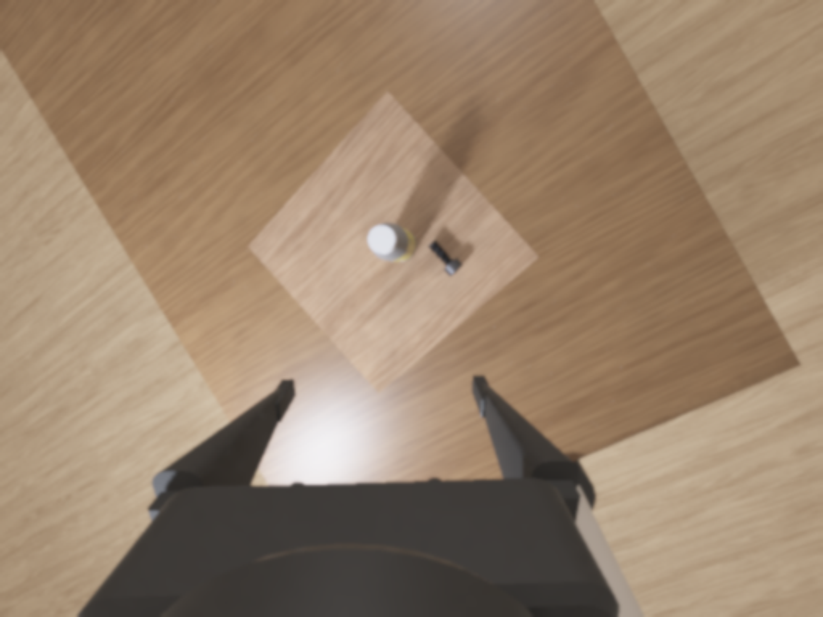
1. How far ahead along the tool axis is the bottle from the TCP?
0.228 metres
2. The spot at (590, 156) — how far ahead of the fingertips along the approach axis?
0.312 metres
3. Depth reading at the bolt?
0.451 metres
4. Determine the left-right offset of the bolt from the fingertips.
0.068 metres to the right
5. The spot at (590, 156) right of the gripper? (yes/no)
yes
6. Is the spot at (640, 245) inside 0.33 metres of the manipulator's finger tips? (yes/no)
no
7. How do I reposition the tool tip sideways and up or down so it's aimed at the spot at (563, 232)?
0.221 metres to the right; 0.049 metres up
